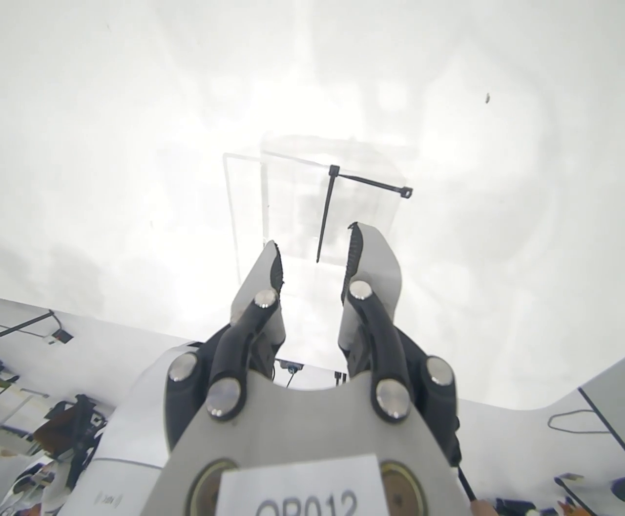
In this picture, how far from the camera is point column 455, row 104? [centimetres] Approximately 11.5 cm.
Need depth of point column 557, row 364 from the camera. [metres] Estimated at 0.204 m.
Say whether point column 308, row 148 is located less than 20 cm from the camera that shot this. yes
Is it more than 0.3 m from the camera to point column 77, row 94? no
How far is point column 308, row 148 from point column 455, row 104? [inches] About 3.3 in, straight-line.
